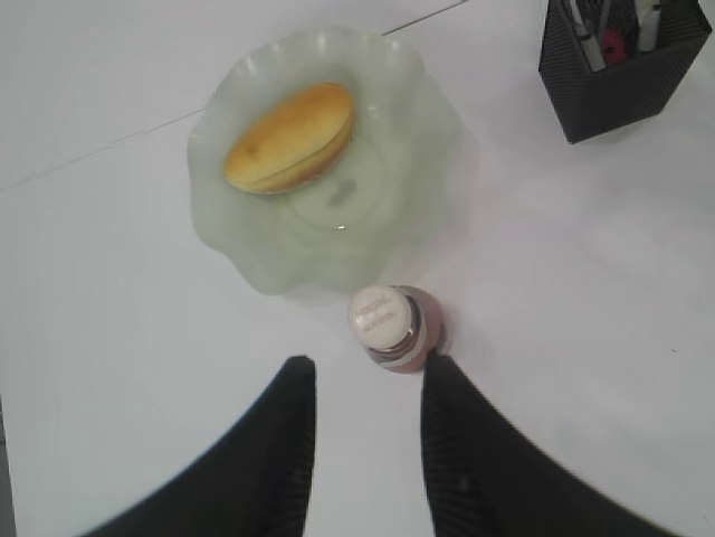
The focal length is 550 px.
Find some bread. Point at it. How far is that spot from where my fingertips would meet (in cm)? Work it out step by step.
Where the fingertips would meet: at (368, 394), depth ~ 12.0 cm
Bread: at (302, 137), depth ~ 42.3 cm
Forward = object depth - fingertip depth = 42.3 - 12.0 = 30.3 cm
Right of the fingertips ~ -4.6 cm
Down from the fingertips ~ -11.8 cm
Total distance = sqrt(forward**2 + right**2 + down**2) = sqrt(30.3**2 + (-4.6)**2 + (-11.8)**2) = 32.8 cm
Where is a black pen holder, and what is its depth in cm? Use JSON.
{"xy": [611, 97], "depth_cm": 37.3}
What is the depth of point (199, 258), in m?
0.49
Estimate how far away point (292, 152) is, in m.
0.42
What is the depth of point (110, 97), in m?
0.55
